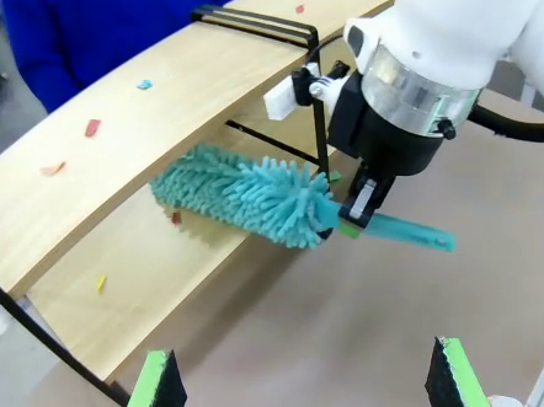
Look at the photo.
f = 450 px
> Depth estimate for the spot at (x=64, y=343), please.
47.8 centimetres.
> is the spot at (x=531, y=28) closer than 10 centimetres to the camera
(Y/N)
N.
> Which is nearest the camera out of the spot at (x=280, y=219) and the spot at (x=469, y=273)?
The spot at (x=280, y=219).
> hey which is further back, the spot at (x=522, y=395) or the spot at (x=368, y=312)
The spot at (x=368, y=312).
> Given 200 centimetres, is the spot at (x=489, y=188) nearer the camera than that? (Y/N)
Y.
